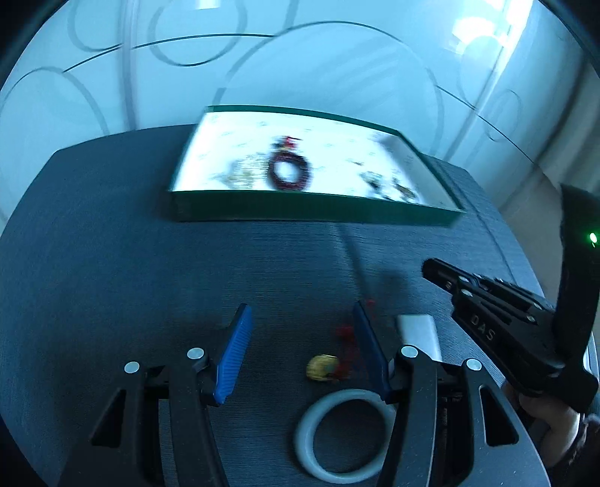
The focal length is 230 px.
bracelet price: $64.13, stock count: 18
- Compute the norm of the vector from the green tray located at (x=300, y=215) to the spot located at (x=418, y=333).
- ~14.2 centimeters
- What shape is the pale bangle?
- The pale bangle is a round ring.
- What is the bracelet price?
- The bracelet price is $64.13.
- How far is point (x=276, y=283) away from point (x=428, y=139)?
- ~49.7 centimeters
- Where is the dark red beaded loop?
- The dark red beaded loop is in the tray with the white inside.
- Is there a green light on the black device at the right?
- Yes, a small green light.
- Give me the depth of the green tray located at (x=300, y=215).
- ~20.1 centimeters
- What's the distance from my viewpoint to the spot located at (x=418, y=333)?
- ~15.7 centimeters
